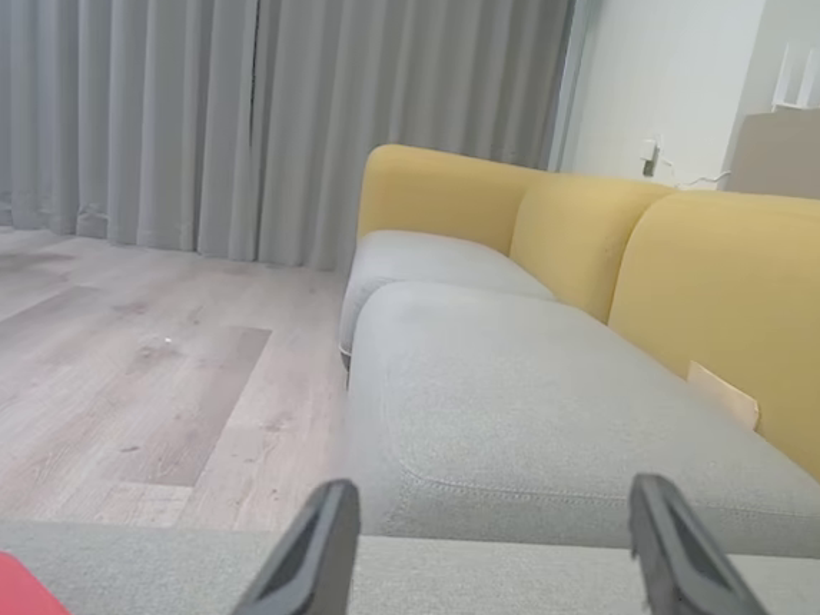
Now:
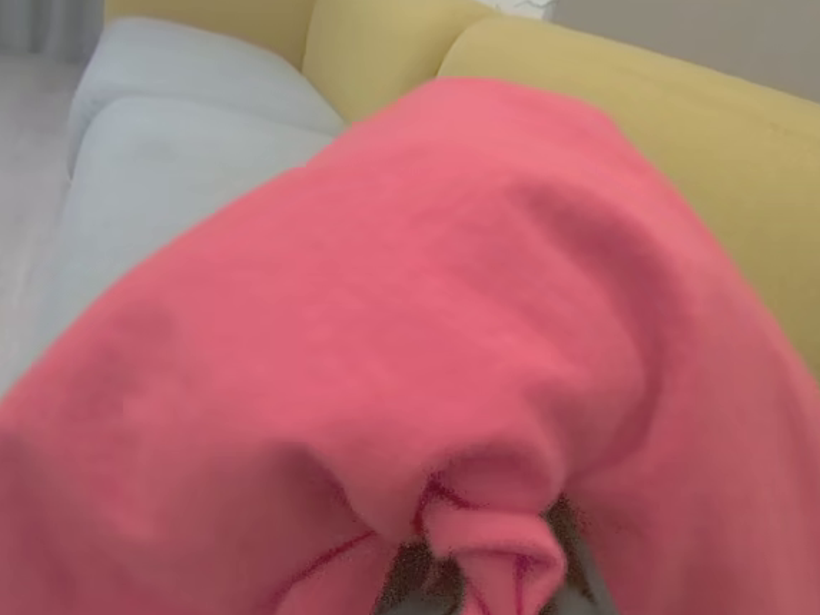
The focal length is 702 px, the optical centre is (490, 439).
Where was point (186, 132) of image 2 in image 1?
[439, 300]
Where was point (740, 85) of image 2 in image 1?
out of view
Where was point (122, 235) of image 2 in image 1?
[410, 364]
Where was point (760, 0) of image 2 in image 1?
out of view
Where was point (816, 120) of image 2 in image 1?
out of view
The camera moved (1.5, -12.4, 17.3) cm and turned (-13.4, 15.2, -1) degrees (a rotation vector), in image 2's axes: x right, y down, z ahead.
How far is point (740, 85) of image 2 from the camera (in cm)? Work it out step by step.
In image 1: out of view, so can't triangulate
Depth ≈ 81.4 cm
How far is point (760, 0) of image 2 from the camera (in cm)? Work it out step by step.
In image 1: out of view, so can't triangulate
Depth ≈ 108.4 cm
